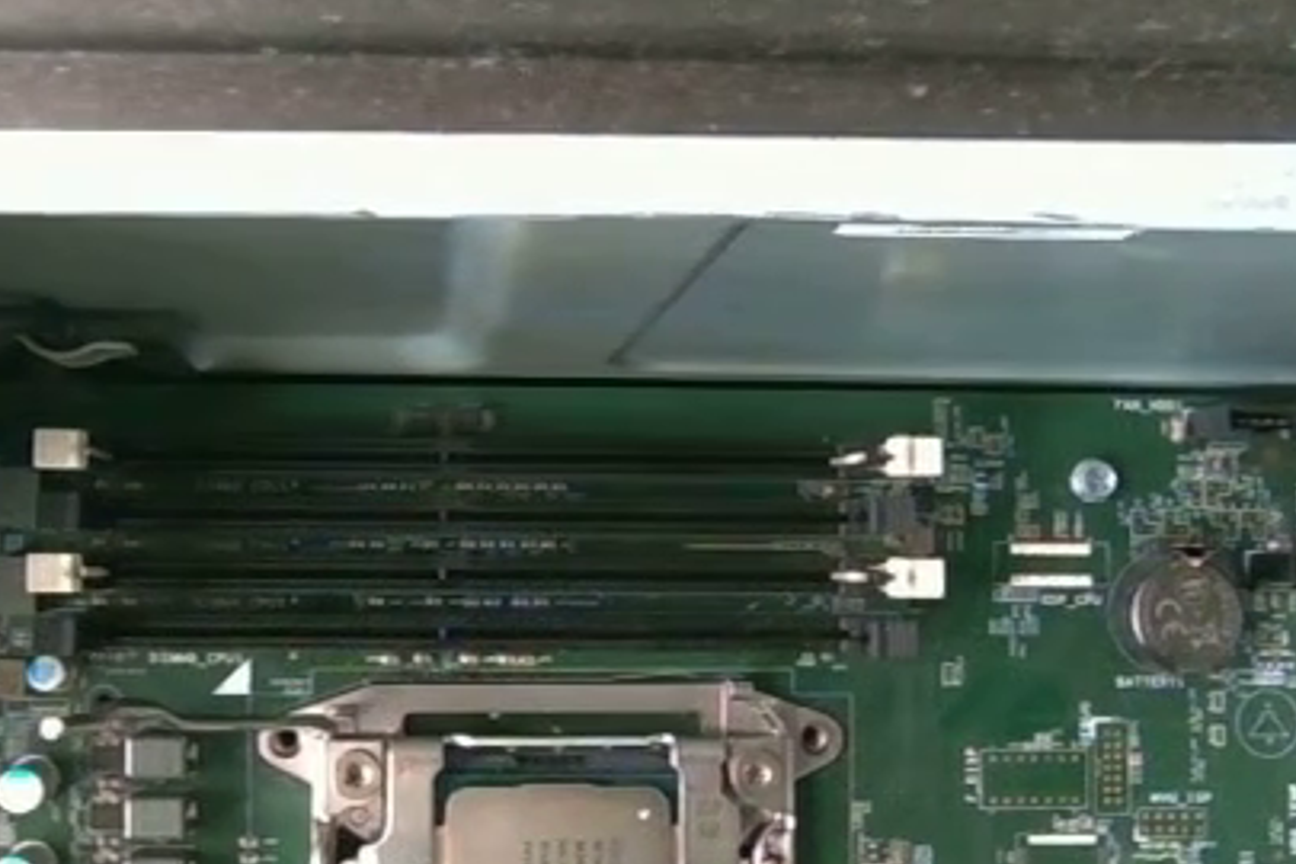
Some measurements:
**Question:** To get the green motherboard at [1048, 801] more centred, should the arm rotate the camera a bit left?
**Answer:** no

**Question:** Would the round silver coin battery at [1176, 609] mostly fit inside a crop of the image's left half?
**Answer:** no

